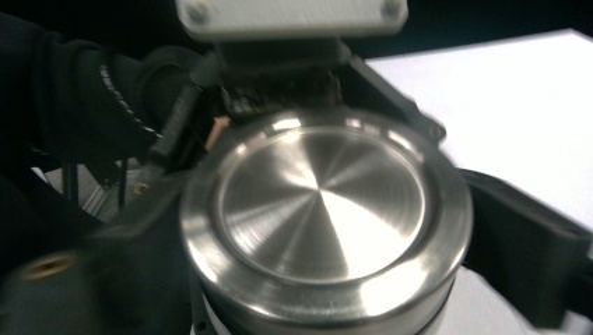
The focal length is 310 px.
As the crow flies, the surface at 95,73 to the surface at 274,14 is 0.241 m.
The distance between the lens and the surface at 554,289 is 0.061 m.
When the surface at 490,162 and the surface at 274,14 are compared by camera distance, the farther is the surface at 490,162.
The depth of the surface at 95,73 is 0.254 m.
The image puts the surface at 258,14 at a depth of 0.081 m.
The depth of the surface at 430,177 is 0.072 m.
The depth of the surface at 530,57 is 0.405 m.
